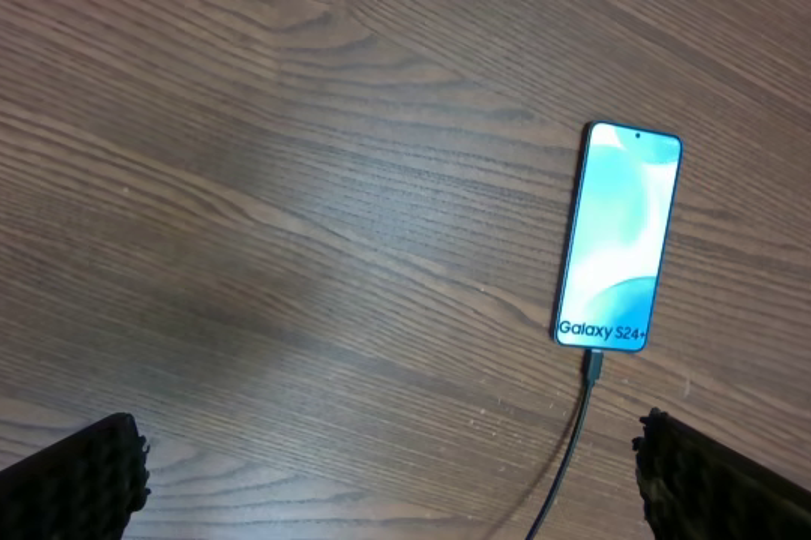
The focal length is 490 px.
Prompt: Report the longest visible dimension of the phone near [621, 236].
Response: Probably 6.1 inches.

